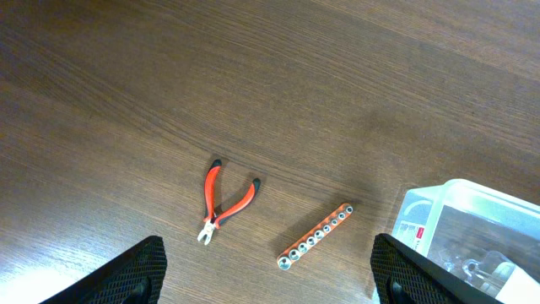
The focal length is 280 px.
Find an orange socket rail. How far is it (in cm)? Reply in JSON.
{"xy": [325, 227], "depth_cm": 36.3}
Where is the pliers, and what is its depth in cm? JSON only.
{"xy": [214, 220], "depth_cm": 35.9}
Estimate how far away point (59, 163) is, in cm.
37.4
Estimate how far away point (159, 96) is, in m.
0.389
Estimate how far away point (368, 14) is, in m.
0.412
